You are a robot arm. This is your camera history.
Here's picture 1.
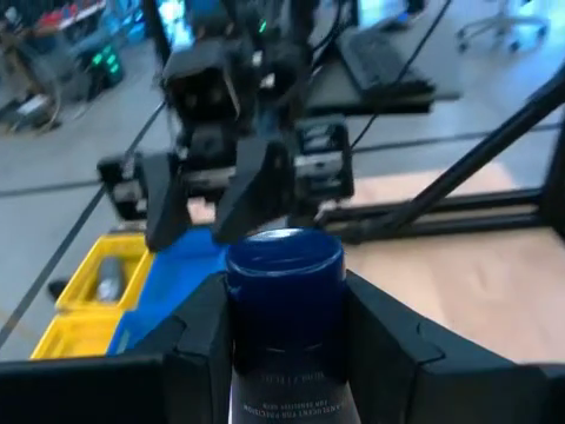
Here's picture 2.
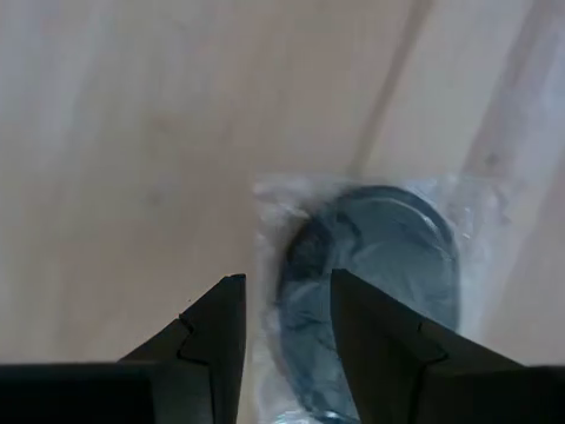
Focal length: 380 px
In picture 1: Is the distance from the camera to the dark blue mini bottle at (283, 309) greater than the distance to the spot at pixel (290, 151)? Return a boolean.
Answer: false
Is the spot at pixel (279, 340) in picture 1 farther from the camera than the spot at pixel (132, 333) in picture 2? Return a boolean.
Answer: false
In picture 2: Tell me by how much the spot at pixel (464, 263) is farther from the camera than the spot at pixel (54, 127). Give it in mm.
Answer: roughly 55 millimeters
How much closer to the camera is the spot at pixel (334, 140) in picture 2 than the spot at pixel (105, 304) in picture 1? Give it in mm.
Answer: 380 millimeters
